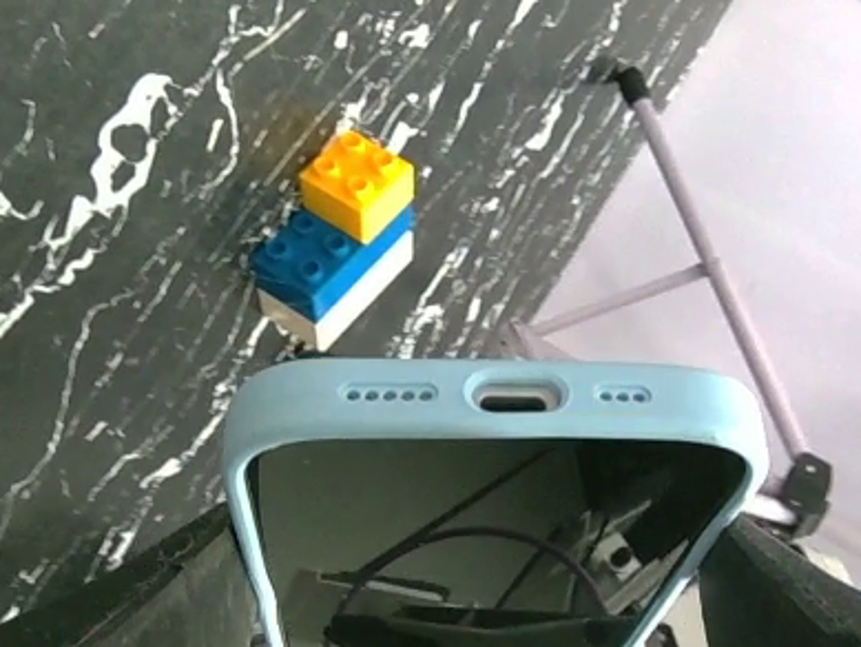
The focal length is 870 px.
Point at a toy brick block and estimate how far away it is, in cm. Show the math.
Position in the image: (357, 185)
Opposite edges: (323, 150), (390, 218)
Size in the image = sqrt((390 - 323)^2 + (218 - 150)^2) = 95 px
Physical size: about 3.6 cm
Distance from the camera = focal length * physical size / size in the image = 870 * 3.6 / 95 = 33.0 cm
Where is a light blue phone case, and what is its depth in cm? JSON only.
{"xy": [317, 399], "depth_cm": 10.9}
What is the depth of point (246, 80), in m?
0.28
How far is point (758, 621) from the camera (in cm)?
11.3
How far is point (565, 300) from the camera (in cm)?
82.4
